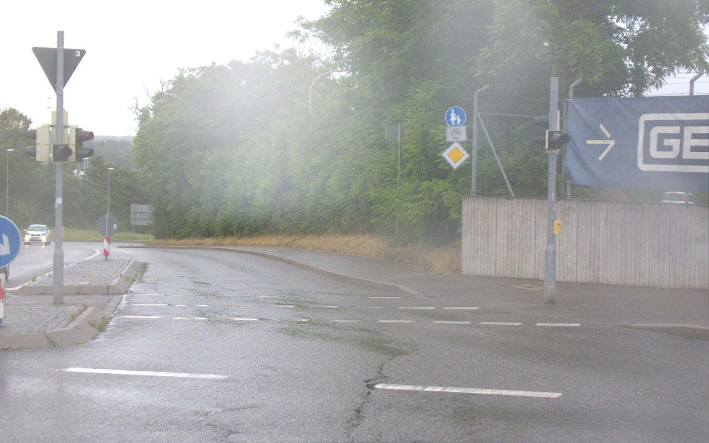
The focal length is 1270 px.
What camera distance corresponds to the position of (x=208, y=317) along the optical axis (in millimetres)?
17106

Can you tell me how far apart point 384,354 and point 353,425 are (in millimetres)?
4199

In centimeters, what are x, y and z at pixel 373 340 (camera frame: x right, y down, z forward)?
(24, 135, 1382)

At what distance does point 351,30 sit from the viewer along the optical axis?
41164 millimetres

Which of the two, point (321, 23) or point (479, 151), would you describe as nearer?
point (479, 151)

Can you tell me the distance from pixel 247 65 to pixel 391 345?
66485 millimetres

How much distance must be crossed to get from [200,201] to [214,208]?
4.75m

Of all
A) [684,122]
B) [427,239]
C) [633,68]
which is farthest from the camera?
[427,239]

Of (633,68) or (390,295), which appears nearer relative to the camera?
(390,295)

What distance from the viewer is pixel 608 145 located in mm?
21647

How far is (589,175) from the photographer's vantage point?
2192 cm

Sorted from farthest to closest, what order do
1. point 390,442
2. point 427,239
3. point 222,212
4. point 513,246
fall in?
point 222,212, point 427,239, point 513,246, point 390,442

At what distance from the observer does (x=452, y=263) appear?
26750mm

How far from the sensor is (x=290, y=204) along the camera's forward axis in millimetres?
56741

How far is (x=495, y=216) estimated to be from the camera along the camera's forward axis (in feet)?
78.0

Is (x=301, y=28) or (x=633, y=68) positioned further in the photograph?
(x=301, y=28)

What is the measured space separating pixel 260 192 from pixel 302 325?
4816 centimetres

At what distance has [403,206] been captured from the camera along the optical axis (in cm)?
3412

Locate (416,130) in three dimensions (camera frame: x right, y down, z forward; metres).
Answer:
(1.69, -2.27, 33.38)

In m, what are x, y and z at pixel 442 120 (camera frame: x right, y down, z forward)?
(2.18, -2.31, 30.53)

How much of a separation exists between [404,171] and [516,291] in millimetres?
16099

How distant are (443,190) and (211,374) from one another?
1802cm

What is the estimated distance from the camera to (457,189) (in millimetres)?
27185
